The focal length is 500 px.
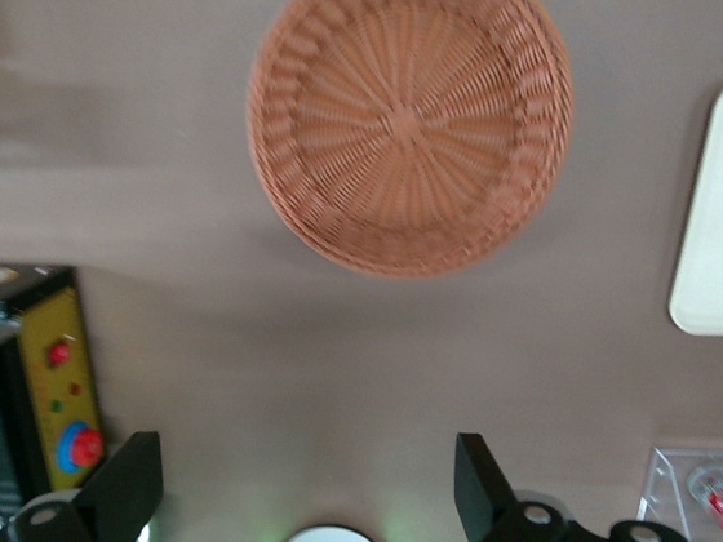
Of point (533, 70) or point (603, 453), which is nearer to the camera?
point (533, 70)

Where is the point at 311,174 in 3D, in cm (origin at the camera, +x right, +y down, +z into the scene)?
(-5.2, -9.9, 51.8)

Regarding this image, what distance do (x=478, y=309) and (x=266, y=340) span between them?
0.249m

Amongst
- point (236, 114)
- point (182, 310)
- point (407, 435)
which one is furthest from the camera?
point (407, 435)

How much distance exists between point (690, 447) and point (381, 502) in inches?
15.24

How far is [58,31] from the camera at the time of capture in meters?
0.499

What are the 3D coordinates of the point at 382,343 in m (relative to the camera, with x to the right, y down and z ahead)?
(0.025, 0.086, 0.588)

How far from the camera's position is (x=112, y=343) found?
1.981ft

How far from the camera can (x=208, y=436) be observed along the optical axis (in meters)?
0.640

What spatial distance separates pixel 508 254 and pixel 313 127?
24.7 centimetres

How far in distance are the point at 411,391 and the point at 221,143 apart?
1.173ft

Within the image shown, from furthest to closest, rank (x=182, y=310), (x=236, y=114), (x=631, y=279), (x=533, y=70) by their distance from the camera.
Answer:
(x=182, y=310)
(x=631, y=279)
(x=236, y=114)
(x=533, y=70)

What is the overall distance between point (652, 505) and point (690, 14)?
1.843ft

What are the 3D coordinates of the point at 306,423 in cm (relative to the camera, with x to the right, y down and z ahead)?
(-6.9, 19.3, 62.7)

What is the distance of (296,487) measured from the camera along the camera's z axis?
0.657 meters

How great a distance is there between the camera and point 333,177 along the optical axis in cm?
52.0

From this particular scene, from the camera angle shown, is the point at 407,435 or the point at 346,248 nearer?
the point at 346,248

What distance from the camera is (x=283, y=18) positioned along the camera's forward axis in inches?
17.07

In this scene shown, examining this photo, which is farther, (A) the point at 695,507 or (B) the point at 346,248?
(A) the point at 695,507

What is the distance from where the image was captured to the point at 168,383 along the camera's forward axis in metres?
0.618

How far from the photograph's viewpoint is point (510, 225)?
1.583 ft

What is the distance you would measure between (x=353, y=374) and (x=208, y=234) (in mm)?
236

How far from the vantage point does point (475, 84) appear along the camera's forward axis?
1.594 feet
